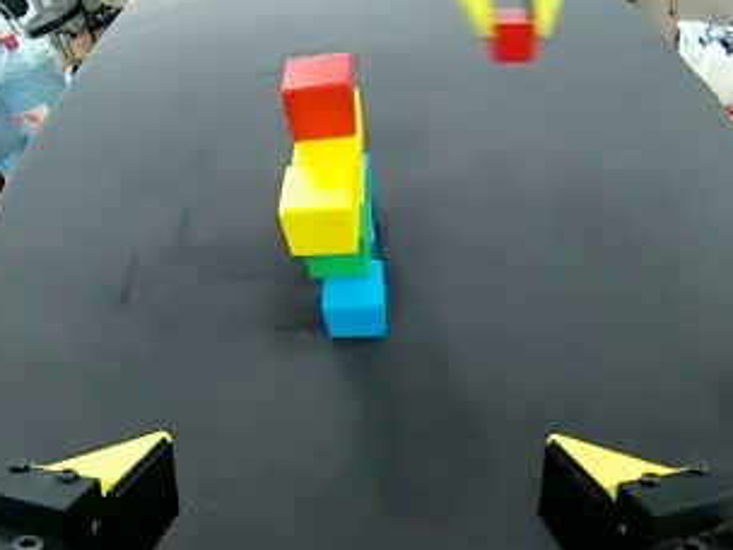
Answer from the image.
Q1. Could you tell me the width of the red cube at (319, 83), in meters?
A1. 0.031 m

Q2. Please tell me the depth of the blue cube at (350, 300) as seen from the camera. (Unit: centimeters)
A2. 24.9 cm

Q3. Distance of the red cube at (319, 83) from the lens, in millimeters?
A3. 214 mm

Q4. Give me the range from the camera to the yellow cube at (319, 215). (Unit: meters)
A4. 0.210 m

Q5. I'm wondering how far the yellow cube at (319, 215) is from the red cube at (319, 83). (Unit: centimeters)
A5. 5.9 cm

